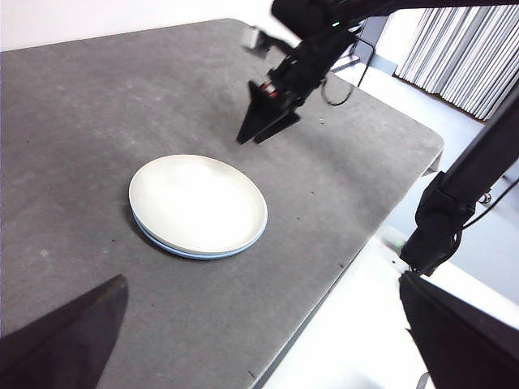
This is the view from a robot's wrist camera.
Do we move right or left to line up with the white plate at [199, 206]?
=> left
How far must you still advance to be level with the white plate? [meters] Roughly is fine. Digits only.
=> 0.41
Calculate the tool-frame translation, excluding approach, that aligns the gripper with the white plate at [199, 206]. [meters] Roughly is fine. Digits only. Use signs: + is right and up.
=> -0.10, -0.14
